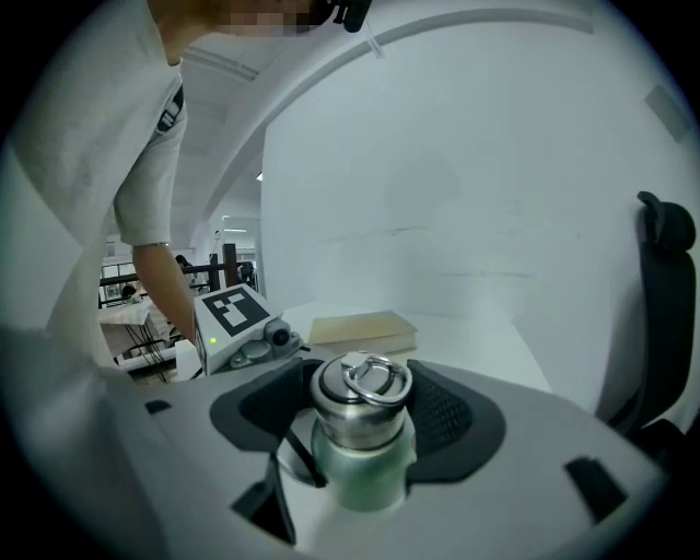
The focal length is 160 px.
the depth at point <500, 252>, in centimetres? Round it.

38 centimetres.

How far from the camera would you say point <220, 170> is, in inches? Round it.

The depth is 95 inches.

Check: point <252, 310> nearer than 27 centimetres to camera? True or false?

True

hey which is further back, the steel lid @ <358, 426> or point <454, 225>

That's point <454, 225>.

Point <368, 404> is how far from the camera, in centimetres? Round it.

Roughly 7 centimetres.

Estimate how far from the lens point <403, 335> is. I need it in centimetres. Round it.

33 centimetres, roughly.

